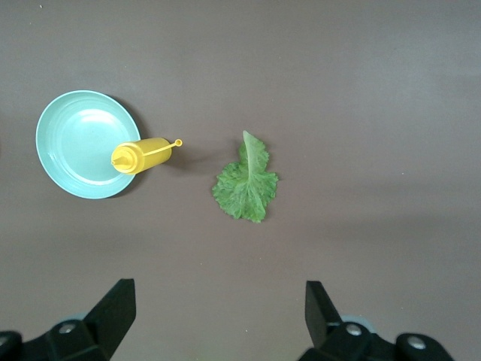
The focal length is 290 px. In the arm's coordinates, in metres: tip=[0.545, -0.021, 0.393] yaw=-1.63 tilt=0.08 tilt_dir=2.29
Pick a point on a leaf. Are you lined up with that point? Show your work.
Leaf: at (244, 189)
Where the gripper would land: (246, 178)
Error right in the image ≈ -0.003 m
Error up in the image ≈ -0.021 m
Image right, in the arm's axes = (cos(yaw), sin(yaw)) = (cos(-1.63), sin(-1.63)) = (-0.059, -0.998)
Image up, in the arm's axes = (-sin(yaw), cos(yaw)) = (0.998, -0.059)
Move = error right × image right + error up × image up = -0.003 × (-0.059, -0.998) + (-0.021) × (0.998, -0.059) = (-0.021, 0.004) m
Goal = tip + move = (0.545, -0.021) + (-0.021, 0.004) = (0.524, -0.017) m
Distance to move = √((-0.021)² + 0.004²) = 0.021 m
Lined up (within 0.02 m)? 0.021 ≥ 0.02, so no
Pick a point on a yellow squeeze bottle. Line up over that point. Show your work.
Yellow squeeze bottle: at (132, 157)
Where the gripper would land: (246, 178)
Error right in the image ≈ -0.152 m
Error up in the image ≈ 0.053 m
Image right, in the arm's axes = (cos(yaw), sin(yaw)) = (cos(-1.63), sin(-1.63)) = (-0.059, -0.998)
Image up, in the arm's axes = (-sin(yaw), cos(yaw)) = (0.998, -0.059)
Move = error right × image right + error up × image up = -0.152 × (-0.059, -0.998) + 0.053 × (0.998, -0.059) = (0.062, 0.149) m
Goal = tip + move = (0.545, -0.021) + (0.062, 0.149) = (0.607, 0.128) m
Distance to move = √(0.062² + 0.149²) = 0.161 m
Lined up already (within 0.02 m)? 0.161 ≥ 0.02, so no
